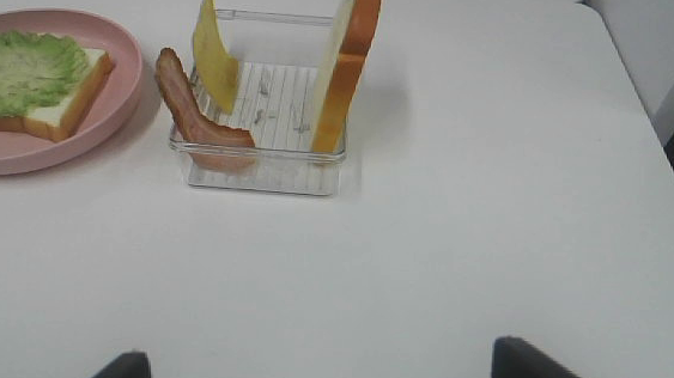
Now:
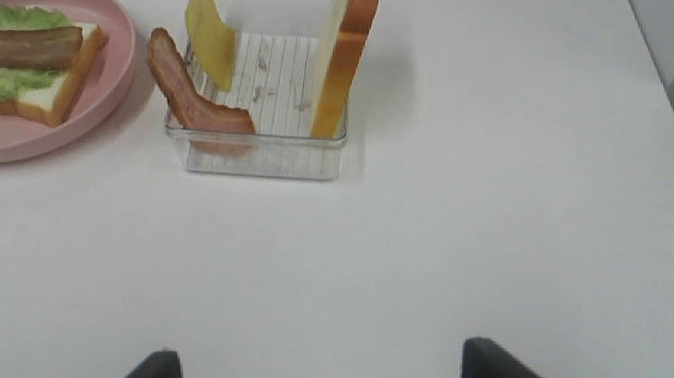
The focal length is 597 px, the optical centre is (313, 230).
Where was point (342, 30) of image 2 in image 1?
[342, 52]
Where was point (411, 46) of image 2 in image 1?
[406, 77]
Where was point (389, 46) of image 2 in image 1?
[385, 76]
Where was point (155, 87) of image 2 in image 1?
[160, 107]
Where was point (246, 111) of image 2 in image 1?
[247, 132]
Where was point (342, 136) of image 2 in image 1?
[341, 152]
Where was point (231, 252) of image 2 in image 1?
[230, 263]
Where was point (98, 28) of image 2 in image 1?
[106, 54]
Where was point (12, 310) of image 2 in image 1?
[11, 314]
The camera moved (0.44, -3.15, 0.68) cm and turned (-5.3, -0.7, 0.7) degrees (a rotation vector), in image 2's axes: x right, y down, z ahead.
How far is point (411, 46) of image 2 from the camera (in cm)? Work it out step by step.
Same point in image 1: (406, 77)
Lens distortion: small
Corrected for the turn = (406, 77) rotated by (5.3, 0.7, -0.7) degrees = (414, 15)
Disparity in y = 15 − 46 = -31 px
Pixels from centre = 15 − 230 = -215 px
Depth = (focal length × move down − pixels from centre × move ahead) ÷ disparity = (597 × (-3.15) − (-215) × 0.68) ÷ (-31) = (-1880.55 − (-146.2)) ÷ (-31) = -1734.35 ÷ (-31) = 55.9 cm
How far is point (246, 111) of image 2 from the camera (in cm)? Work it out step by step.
Same point in image 1: (247, 132)
Lens distortion: small
Corrected for the turn = (247, 132) rotated by (5.3, 0.7, -0.7) degrees = (252, 75)
Disparity in y = 75 − 111 = -36 px
Pixels from centre = 75 − 230 = -155 px
Depth = (focal length × move down − pixels from centre × move ahead) ÷ disparity = (597 × (-3.15) − (-155) × 0.68) ÷ (-36) = (-1880.55 − (-105.4)) ÷ (-36) = -1775.15 ÷ (-36) = 49.3 cm
